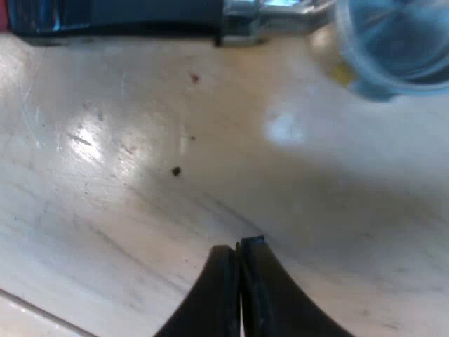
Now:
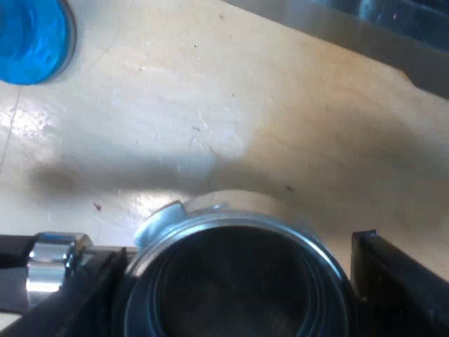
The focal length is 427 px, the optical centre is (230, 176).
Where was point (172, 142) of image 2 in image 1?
out of view
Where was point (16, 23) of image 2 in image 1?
out of view
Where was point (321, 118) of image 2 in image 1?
out of view
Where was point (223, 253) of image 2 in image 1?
out of view
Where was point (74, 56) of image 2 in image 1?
out of view
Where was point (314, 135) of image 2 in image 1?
out of view
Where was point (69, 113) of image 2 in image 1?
out of view
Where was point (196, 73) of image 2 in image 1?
out of view
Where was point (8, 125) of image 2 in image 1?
out of view
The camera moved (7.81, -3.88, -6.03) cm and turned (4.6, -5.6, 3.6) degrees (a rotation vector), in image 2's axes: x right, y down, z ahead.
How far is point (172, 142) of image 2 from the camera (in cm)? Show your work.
Same point in image 1: out of view, so can't triangulate
Depth by eye ≈ 21.5 cm
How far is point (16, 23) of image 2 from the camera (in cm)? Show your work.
Same point in image 1: out of view, so can't triangulate
Depth by eye ≈ 18.6 cm
